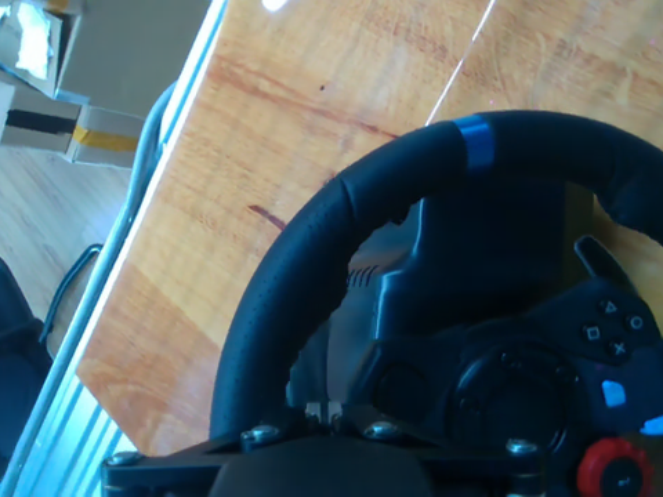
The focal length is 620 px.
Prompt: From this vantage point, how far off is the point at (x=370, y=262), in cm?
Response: 37.3

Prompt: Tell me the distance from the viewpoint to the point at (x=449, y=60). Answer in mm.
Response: 480

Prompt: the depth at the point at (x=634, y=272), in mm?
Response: 408

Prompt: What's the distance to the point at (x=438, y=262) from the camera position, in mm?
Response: 344

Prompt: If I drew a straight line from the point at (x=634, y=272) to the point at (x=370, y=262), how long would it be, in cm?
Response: 17.8

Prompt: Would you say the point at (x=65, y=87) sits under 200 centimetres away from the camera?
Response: yes

